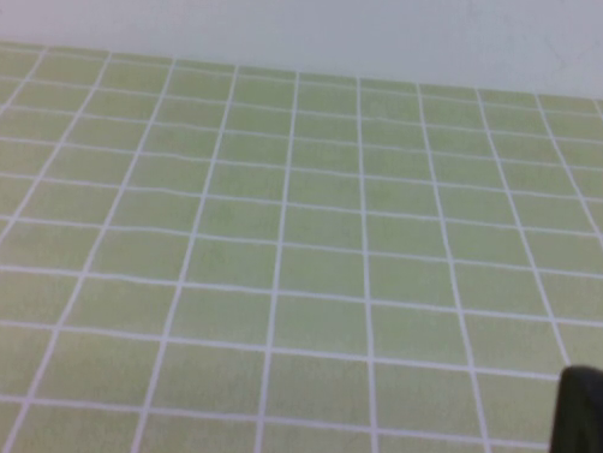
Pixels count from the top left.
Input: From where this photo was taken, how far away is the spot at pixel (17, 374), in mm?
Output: 327
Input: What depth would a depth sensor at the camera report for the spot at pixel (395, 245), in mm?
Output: 434
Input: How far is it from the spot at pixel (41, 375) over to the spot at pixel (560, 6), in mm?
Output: 462
